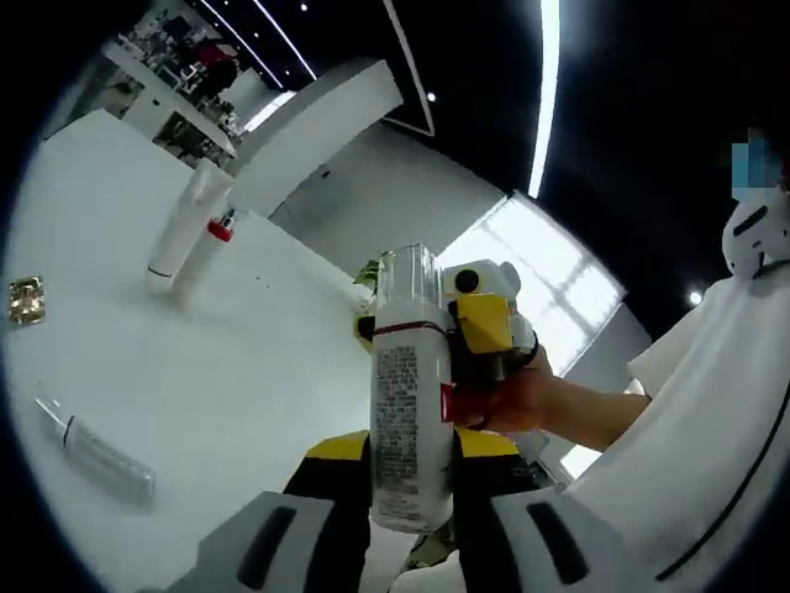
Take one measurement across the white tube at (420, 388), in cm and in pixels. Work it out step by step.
Real span ≈ 3.1 cm
Endpoints: (372, 388), (449, 388)
Span in pixels = 449 - 372 = 77 px
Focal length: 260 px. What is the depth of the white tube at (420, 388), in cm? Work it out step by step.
Depth = focal length · real span / span in pixels = 260 · 3.1 / 77 = 10.5 cm
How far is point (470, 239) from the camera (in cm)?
262.5
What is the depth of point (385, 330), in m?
0.11
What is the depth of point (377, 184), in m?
2.95
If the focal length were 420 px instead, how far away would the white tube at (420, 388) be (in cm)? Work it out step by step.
Depth = focal length · real span / span in pixels = 420 · 3.1 / 77 = 16.9 cm
